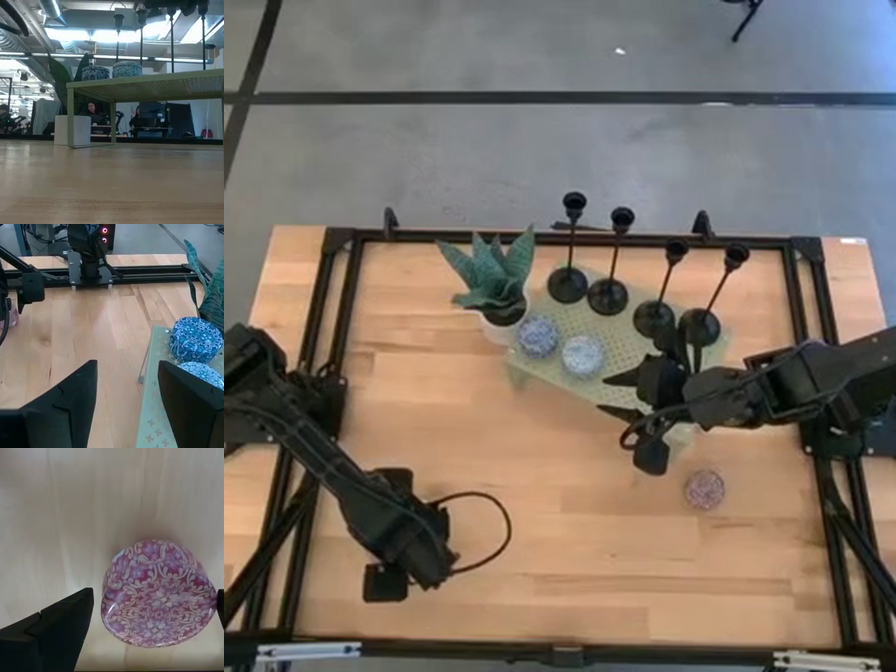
> Please give the horizontal and the vertical move that line up the jaws with the pink-red candle @ (158,594). Answer in inches. Digits only. Count right and up as positive.
[+0.0, +0.4]
> What's the camera's distance to the pink-red candle @ (158,594) (inches)? Digits only.
3.6
